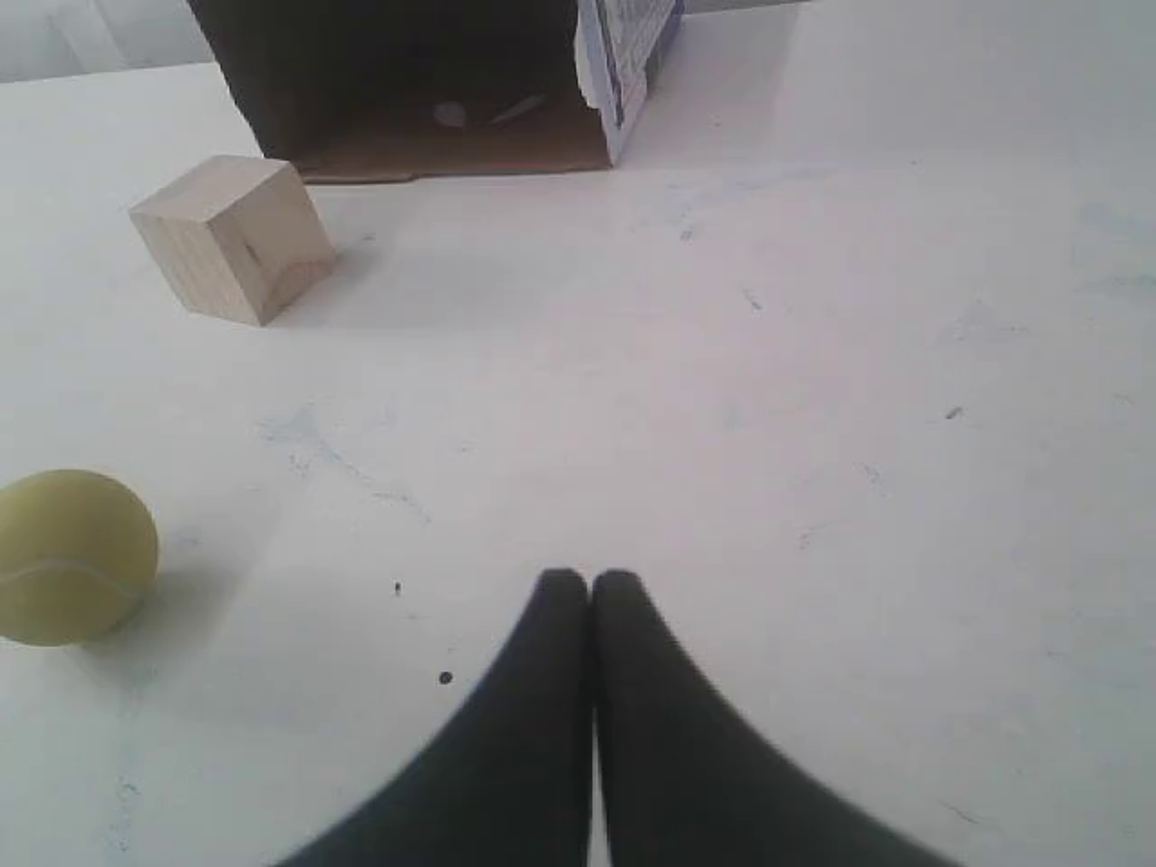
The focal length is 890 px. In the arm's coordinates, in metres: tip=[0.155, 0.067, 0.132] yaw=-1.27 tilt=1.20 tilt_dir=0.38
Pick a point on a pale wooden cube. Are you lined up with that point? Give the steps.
Pale wooden cube: at (232, 237)
Where the gripper would land if lowered straight down: below the picture
Error right in the picture ~ -0.186 m
Error up in the picture ~ 0.308 m
Picture right, in the arm's axes = (cos(yaw), sin(yaw)) = (cos(-1.27), sin(-1.27)) = (0.296, -0.955)
Picture up, in the arm's axes = (-sin(yaw), cos(yaw)) = (0.955, 0.296)
Move = error right * picture right + error up * picture up = -0.186 * (0.296, -0.955) + 0.308 * (0.955, 0.296) = (0.239, 0.269) m
New position = tip + move = (0.155, 0.067) + (0.239, 0.269) = (0.394, 0.336) m
Length of the move = sqrt(0.239**2 + 0.269**2) = 0.360 m
Lined up (within 0.02 m)? 0.360 >= 0.02, so no
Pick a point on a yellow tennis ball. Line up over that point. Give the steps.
Yellow tennis ball: at (71, 559)
Where the gripper would land if lowered straight down: below the picture
Error right in the picture ~ -0.176 m
Error up in the picture ~ 0.107 m
Picture right, in the arm's axes = (cos(yaw), sin(yaw)) = (cos(-1.27), sin(-1.27)) = (0.296, -0.955)
Picture up, in the arm's axes = (-sin(yaw), cos(yaw)) = (0.955, 0.296)
Move = error right * picture right + error up * picture up = -0.176 * (0.296, -0.955) + 0.107 * (0.955, 0.296) = (0.050, 0.200) m
New position = tip + move = (0.155, 0.067) + (0.050, 0.200) = (0.205, 0.267) m
Length of the move = sqrt(0.050**2 + 0.200**2) = 0.206 m
Already lined up (within 0.02 m)? 0.206 >= 0.02, so no
